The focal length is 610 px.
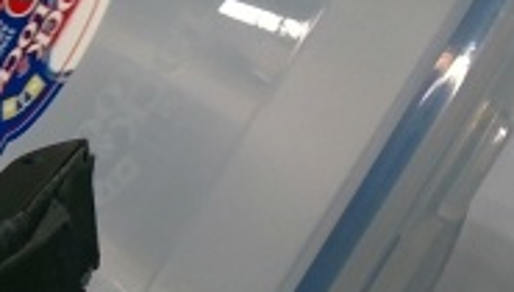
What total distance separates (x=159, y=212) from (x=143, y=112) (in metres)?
0.019

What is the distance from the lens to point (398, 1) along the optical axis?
0.318 feet

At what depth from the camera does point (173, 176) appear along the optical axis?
0.107m

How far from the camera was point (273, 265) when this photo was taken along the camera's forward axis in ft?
0.312

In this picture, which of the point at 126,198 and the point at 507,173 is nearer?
the point at 126,198

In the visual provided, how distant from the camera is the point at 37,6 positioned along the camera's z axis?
13.2 cm

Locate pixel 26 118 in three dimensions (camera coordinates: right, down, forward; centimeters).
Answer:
(-4.7, -0.6, 12.5)

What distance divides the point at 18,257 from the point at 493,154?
0.109 meters

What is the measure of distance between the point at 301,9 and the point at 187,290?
51 millimetres

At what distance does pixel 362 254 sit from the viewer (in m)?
0.091

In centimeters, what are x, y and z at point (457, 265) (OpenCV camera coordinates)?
(4.9, 2.9, 14.7)

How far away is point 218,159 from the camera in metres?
0.104

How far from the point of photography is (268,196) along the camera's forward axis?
0.322 feet

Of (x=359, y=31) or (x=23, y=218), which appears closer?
(x=23, y=218)

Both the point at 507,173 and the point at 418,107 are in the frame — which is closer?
the point at 418,107

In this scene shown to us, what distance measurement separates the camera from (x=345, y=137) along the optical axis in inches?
3.74

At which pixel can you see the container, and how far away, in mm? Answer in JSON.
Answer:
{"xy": [209, 73], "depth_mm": 109}

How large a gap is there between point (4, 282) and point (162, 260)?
0.040 metres
